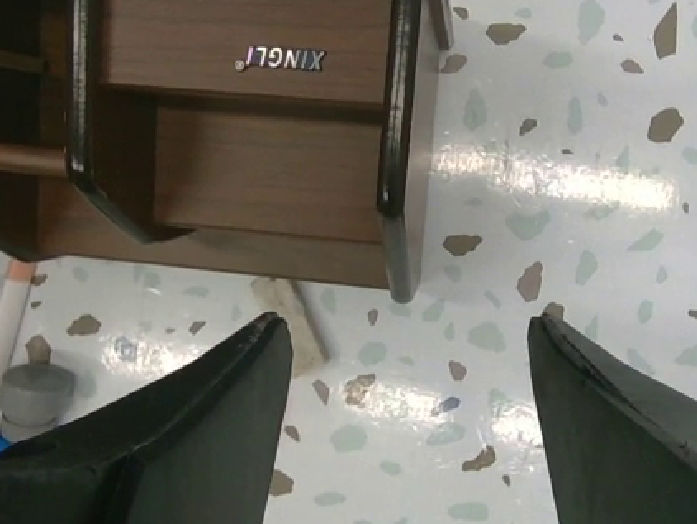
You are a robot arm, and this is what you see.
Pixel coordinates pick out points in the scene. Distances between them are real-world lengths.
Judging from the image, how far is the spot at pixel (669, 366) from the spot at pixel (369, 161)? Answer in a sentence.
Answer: The distance separating the spot at pixel (669, 366) and the spot at pixel (369, 161) is roughly 19.4 centimeters.
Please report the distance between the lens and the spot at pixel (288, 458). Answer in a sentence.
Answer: The distance between the lens and the spot at pixel (288, 458) is 35.6 centimeters.
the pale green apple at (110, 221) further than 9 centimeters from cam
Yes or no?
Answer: This image doesn't seem to have a pale green apple in it.
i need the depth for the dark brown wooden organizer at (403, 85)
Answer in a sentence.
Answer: Seen from the camera, the dark brown wooden organizer at (403, 85) lies at a depth of 19.4 centimeters.
